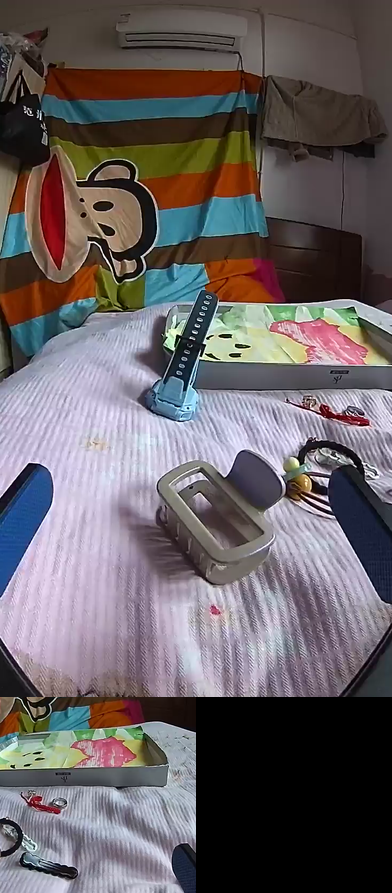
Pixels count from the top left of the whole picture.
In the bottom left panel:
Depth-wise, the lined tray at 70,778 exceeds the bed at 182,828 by 10 centimetres.
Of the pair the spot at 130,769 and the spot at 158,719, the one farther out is the spot at 158,719.
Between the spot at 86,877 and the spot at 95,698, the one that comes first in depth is the spot at 86,877.
